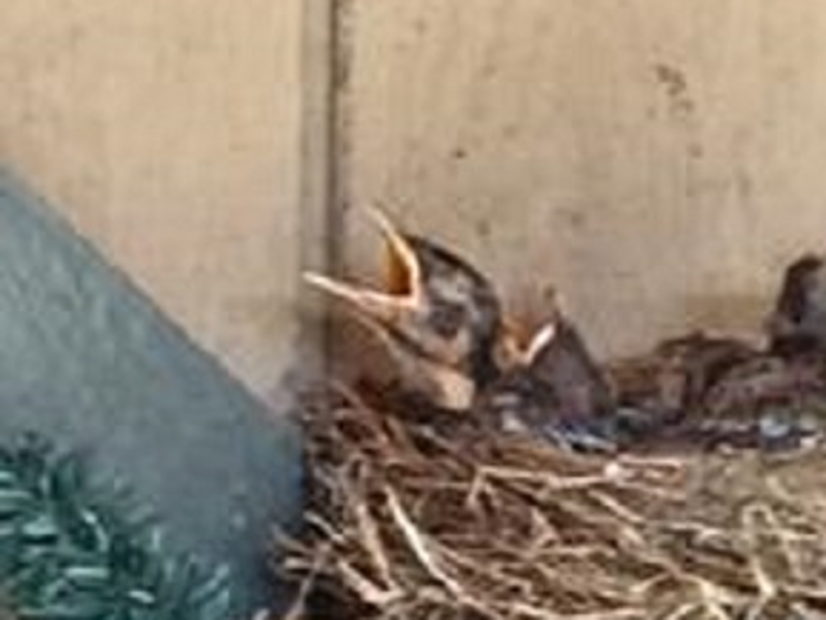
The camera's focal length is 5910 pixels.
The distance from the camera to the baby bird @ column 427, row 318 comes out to 4.7 ft.
